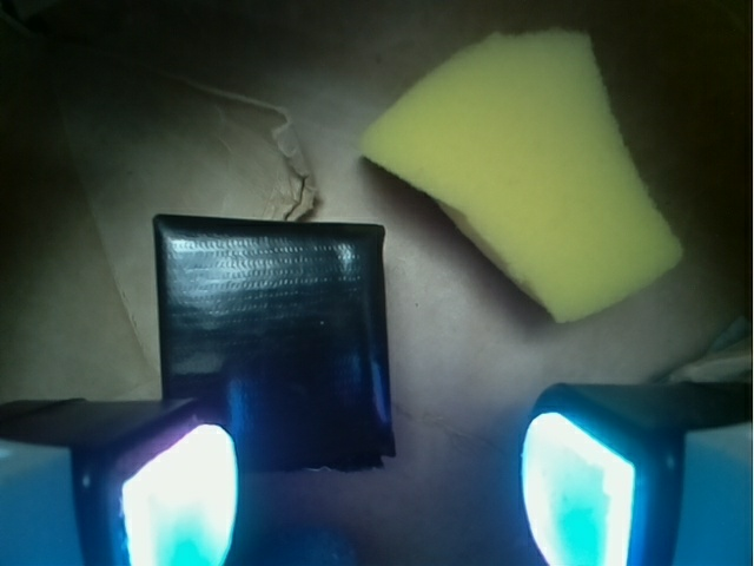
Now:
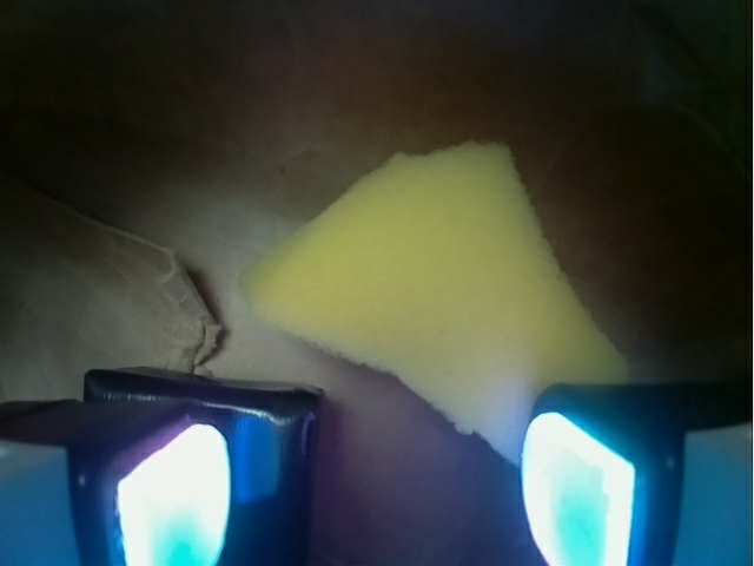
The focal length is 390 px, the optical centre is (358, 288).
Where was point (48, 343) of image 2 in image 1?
[154, 208]
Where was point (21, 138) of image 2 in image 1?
[136, 30]
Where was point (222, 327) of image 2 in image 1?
[318, 193]
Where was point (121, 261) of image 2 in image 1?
[227, 137]
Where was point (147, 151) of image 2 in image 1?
[255, 42]
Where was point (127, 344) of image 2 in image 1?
[229, 211]
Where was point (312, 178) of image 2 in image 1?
[404, 69]
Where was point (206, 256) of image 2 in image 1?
[304, 136]
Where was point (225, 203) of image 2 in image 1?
[323, 90]
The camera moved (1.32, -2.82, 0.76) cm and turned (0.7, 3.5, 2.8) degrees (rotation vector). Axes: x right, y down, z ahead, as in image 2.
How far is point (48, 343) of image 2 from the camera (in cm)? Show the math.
Same point in image 1: (154, 208)
Lens distortion: too large to triangulate
Depth ~ 8.2 cm
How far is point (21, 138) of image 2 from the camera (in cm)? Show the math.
Same point in image 1: (136, 30)
Lens distortion: too large to triangulate
Depth ~ 8.6 cm
